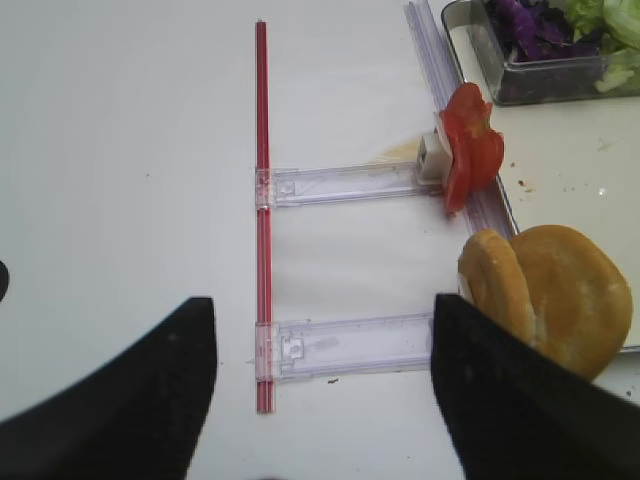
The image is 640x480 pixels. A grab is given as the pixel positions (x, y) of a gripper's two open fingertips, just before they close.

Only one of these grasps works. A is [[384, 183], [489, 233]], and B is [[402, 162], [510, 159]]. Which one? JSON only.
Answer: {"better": "B", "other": "slips"}

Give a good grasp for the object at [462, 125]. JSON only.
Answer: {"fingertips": [[411, 135], [514, 177]]}

